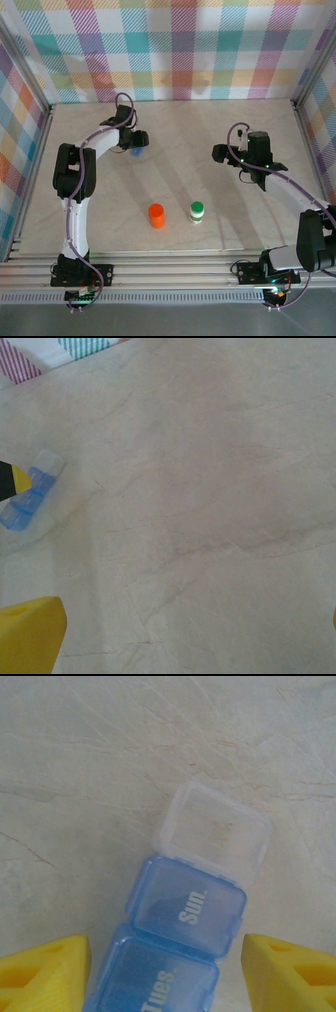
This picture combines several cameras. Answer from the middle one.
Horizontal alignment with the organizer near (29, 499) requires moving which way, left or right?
left
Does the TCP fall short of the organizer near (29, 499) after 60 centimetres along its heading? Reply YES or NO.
NO
